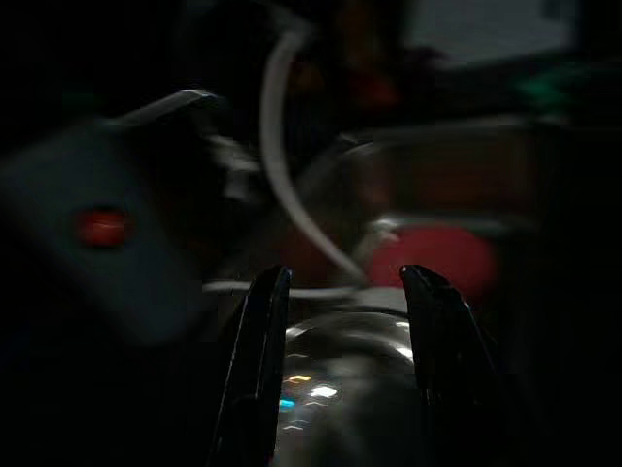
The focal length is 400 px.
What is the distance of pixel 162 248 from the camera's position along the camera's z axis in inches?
16.18

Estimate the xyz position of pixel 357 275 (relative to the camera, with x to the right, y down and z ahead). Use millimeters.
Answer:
(60, 57, 510)

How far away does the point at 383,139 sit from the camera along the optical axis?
0.746 meters

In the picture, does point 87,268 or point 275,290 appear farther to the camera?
point 87,268

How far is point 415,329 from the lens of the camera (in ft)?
0.314

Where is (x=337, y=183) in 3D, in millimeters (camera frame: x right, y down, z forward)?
(48, -87, 712)

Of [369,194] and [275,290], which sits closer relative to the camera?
[275,290]

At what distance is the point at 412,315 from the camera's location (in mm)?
99

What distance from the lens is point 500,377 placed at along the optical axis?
0.217 feet

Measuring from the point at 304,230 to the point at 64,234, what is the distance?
25.7 cm

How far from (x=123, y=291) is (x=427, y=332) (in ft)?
1.252

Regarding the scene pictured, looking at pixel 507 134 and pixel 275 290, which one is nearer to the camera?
pixel 275 290

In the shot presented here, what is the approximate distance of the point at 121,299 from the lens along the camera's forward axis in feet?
1.328

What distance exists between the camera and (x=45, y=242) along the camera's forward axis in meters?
0.366

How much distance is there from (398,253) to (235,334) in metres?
0.674

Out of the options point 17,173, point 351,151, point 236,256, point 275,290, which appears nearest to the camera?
point 275,290

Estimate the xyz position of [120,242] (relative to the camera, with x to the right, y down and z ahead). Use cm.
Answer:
(-18.3, 1.1, 37.7)

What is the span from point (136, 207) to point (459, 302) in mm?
361

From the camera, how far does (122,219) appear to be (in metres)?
0.374

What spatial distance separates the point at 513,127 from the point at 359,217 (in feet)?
0.995

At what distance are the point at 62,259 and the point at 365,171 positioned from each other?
1.748ft

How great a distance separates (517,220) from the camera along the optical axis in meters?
0.682

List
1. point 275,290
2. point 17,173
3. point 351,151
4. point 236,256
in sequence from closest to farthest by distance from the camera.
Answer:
point 275,290 < point 17,173 < point 236,256 < point 351,151
